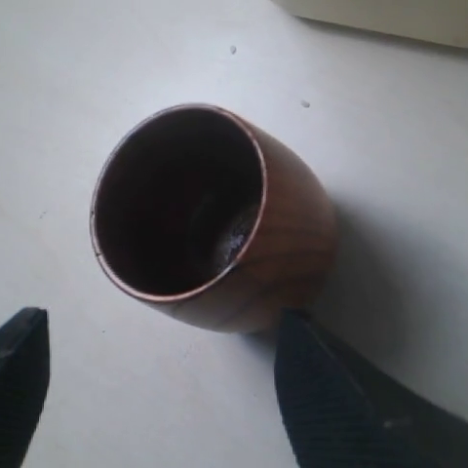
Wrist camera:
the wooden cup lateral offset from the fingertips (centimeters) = 2.2 to the right
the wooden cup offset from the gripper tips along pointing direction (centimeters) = 9.8
